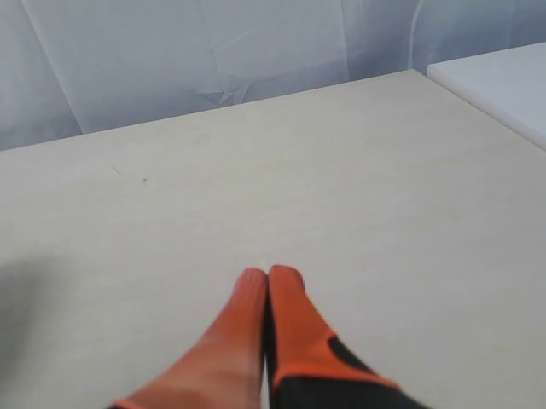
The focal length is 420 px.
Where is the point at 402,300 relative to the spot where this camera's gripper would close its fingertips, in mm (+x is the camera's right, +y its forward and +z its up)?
(102, 208, -56)

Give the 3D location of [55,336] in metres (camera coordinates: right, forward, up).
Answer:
(-0.173, 0.342, -0.121)

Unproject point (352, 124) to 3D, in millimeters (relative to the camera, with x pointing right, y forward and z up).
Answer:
(111, 576, 85)

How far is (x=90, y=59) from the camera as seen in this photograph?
2.150 ft

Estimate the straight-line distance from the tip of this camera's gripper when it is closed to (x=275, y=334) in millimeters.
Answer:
32

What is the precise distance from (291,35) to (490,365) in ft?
1.833

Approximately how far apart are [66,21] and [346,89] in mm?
432

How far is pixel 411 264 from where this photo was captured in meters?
0.357

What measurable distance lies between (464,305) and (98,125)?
622 millimetres

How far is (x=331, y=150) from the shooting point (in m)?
0.527

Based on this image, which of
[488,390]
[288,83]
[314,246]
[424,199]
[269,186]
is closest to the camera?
[488,390]

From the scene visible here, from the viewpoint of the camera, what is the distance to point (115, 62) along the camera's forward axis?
66.5 centimetres

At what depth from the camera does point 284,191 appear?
0.468 metres

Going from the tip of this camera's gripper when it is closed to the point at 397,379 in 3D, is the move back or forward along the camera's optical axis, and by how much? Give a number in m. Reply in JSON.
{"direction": "forward", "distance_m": 0.157}

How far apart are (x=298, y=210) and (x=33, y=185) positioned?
0.356 metres

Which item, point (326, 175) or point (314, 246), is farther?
point (326, 175)

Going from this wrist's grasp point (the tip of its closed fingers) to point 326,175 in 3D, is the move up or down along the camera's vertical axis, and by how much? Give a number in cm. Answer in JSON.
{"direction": "up", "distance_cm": 4.6}

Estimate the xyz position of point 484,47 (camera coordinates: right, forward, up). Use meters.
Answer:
(0.380, 0.760, 0.250)

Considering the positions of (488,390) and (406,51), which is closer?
(488,390)

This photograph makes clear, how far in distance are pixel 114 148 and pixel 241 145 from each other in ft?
0.620

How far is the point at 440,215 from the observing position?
1.327ft

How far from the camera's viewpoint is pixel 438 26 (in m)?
0.725

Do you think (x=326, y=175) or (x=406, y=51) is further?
(x=406, y=51)

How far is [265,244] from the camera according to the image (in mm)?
399

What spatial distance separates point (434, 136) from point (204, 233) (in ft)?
1.005

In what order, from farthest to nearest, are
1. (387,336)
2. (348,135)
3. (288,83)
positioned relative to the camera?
(288,83), (348,135), (387,336)

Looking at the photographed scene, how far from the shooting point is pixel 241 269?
1.234 feet
